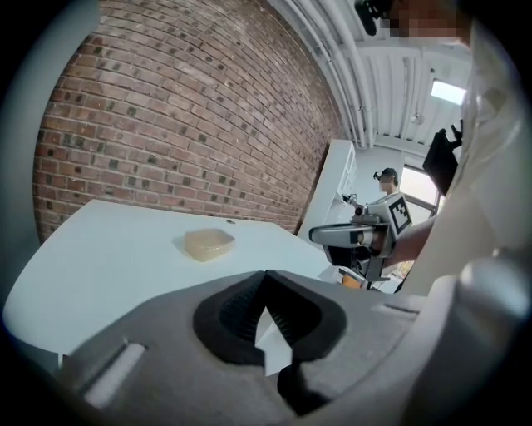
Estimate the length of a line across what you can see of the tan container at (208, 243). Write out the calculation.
Real size ≈ 16.6 cm
Edge pixels: (183, 248), (234, 241)
Size in pixels = √((234 - 183)² + (248 - 241)²) = 51 px
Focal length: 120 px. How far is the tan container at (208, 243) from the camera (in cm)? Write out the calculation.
Distance = focal length · real size / size in pixels = 120 · 16.6 / 51 = 39.1 cm
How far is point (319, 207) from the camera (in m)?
1.388
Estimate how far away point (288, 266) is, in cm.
48.3
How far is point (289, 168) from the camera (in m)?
1.111
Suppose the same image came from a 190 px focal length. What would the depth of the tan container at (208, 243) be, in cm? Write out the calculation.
Distance = focal length · real size / size in pixels = 190 · 16.6 / 51 = 61.8 cm
